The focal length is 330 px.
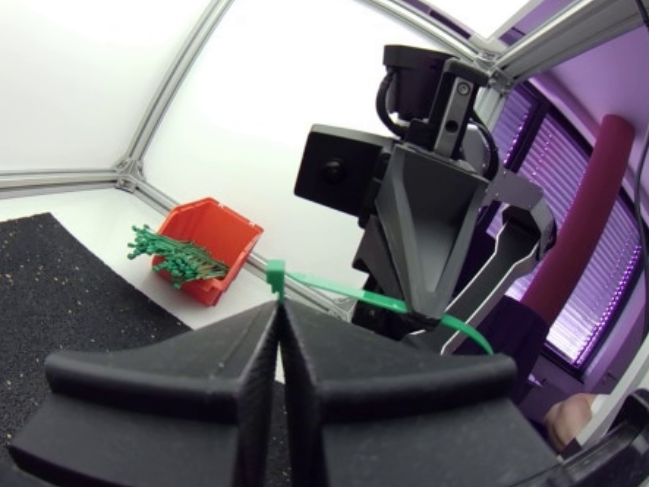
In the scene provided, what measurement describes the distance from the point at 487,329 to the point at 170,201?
1.01m

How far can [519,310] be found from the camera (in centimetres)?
97.2

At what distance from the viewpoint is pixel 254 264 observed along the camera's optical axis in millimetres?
800

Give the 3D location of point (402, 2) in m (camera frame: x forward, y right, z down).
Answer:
(0.653, 0.216, -0.587)

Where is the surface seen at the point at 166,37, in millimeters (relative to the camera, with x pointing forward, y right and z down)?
(614, -364, -491)

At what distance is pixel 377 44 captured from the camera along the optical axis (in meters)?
0.71

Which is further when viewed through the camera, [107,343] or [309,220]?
[309,220]

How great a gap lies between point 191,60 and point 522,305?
49.22 inches

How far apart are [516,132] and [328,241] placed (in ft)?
7.71

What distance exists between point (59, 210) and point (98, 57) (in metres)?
0.31

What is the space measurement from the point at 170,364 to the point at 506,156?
2.85 meters

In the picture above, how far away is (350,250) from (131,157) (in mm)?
625

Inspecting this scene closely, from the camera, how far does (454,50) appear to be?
0.70 meters

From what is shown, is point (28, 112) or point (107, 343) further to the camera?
point (28, 112)

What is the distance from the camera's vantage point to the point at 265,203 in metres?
0.80

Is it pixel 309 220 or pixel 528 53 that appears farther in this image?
pixel 309 220

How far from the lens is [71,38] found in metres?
0.37

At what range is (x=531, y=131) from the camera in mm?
2227

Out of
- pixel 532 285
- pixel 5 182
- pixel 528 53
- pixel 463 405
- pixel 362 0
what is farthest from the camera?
pixel 532 285

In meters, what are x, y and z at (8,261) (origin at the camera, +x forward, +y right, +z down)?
(0.279, -0.397, 0.034)

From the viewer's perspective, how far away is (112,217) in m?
0.59

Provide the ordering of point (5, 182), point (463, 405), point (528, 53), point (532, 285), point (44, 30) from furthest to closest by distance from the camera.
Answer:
point (532, 285)
point (528, 53)
point (5, 182)
point (44, 30)
point (463, 405)

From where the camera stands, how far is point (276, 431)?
0.36 metres
